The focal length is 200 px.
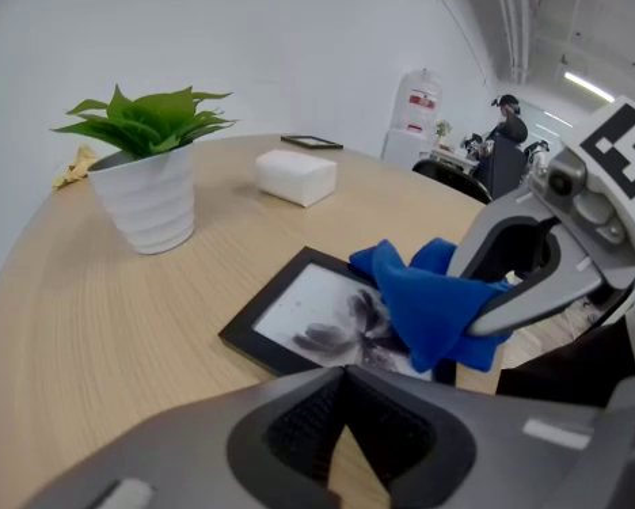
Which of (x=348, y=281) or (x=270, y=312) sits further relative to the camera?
(x=348, y=281)

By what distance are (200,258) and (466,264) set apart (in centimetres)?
23.4

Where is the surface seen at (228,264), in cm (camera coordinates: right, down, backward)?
(-8.5, 0.8, -18.8)

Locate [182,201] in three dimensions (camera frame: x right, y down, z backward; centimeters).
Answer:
(-13.4, -5.4, -18.5)

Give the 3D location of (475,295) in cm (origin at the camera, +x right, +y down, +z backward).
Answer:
(10.0, 2.5, -10.6)

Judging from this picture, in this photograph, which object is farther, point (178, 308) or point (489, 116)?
point (489, 116)

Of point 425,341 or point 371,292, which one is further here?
point 371,292

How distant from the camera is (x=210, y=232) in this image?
0.740ft

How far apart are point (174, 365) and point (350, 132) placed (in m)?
1.388

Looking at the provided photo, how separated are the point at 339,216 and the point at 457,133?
2.299 meters

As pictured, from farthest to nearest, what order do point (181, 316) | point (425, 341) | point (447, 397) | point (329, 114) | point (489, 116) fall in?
point (489, 116), point (329, 114), point (181, 316), point (425, 341), point (447, 397)

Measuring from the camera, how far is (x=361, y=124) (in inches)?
46.61

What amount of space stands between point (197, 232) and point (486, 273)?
28.8cm

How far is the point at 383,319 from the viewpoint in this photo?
144 mm

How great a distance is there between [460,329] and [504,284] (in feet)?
0.219

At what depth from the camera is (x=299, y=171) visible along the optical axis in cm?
26.9

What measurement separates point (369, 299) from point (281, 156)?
25.6 centimetres

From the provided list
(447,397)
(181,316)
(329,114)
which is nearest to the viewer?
(447,397)

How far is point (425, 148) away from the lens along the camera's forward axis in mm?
1328

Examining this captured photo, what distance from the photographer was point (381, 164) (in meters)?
0.608

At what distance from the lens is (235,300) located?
156mm

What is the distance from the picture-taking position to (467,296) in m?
0.105

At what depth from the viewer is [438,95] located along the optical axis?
108.0 centimetres
